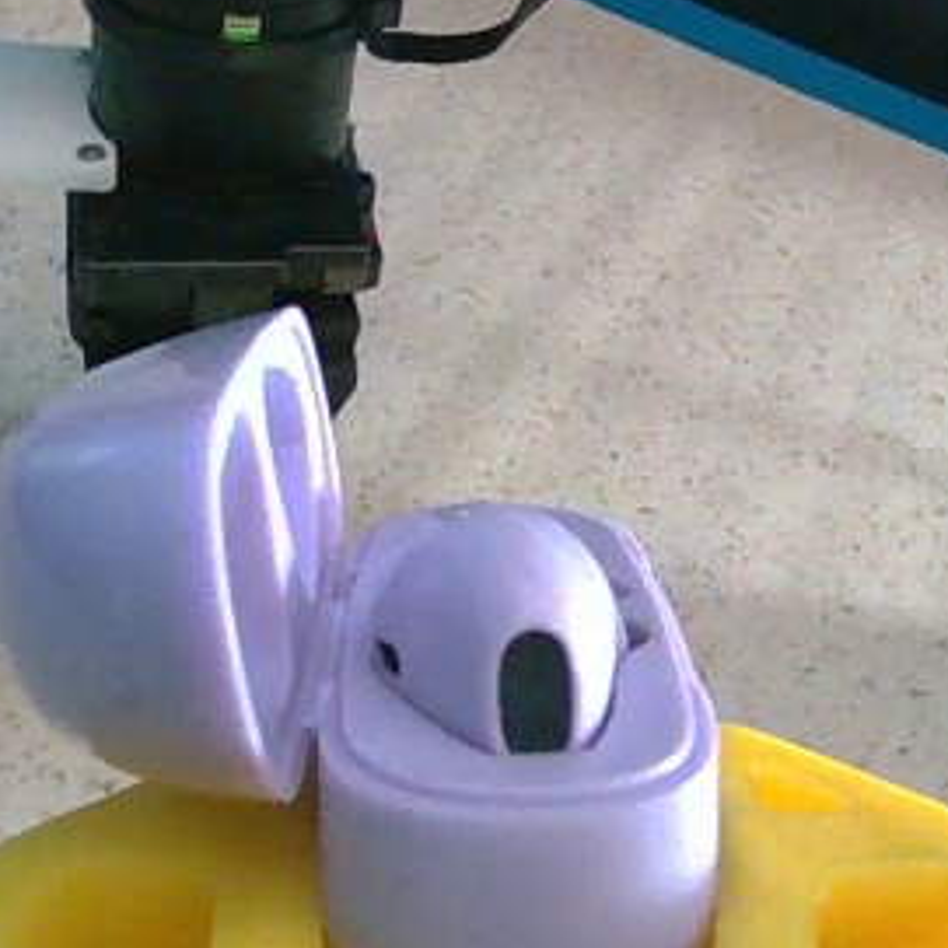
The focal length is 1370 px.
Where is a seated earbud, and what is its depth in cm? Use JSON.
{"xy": [501, 638], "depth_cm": 6.3}
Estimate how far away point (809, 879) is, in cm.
6.7
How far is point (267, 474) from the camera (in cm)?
7.6
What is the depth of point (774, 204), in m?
0.564
